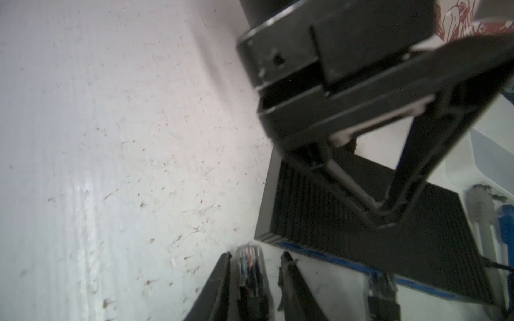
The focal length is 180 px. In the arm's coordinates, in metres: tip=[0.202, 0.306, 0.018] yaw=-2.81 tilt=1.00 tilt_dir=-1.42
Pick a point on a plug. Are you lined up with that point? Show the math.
Plug: pixel (249, 261)
Going straight down, the gripper lands at: (249, 261)
Offset right in the image ≈ -0.001 m
Offset up in the image ≈ 0.000 m
Image right, in the arm's axes = (cos(yaw), sin(yaw)) = (cos(-2.81), sin(-2.81)) = (-0.946, -0.326)
Image up, in the arm's axes = (-sin(yaw), cos(yaw)) = (0.326, -0.946)
Move = offset right × image right + offset up × image up = -0.001 × (-0.946, -0.326) + 0.000 × (0.326, -0.946) = (0.001, 0.000) m
Target = tip + move = (0.202, 0.306) + (0.001, 0.000) = (0.203, 0.306) m
Length of the move = √(0.001² + 0.000²) = 0.001 m
Lined up (within 0.02 m)? 0.001 < 0.02, so yes
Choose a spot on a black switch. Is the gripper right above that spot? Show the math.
Black switch: pixel (311, 219)
Going straight down, the gripper lands at: (249, 261)
Offset right in the image ≈ 0.029 m
Offset up in the image ≈ 0.019 m
Image right, in the arm's axes = (cos(yaw), sin(yaw)) = (cos(-2.81), sin(-2.81)) = (-0.946, -0.326)
Image up, in the arm's axes = (-sin(yaw), cos(yaw)) = (0.326, -0.946)
Move = offset right × image right + offset up × image up = 0.029 × (-0.946, -0.326) + 0.019 × (0.326, -0.946) = (-0.021, -0.027) m
Target = tip + move = (0.202, 0.306) + (-0.021, -0.027) = (0.181, 0.279) m
Length of the move = √((-0.021)² + (-0.027)²) = 0.034 m
Lined up (within 0.02 m)? 0.034 ≥ 0.02, so no
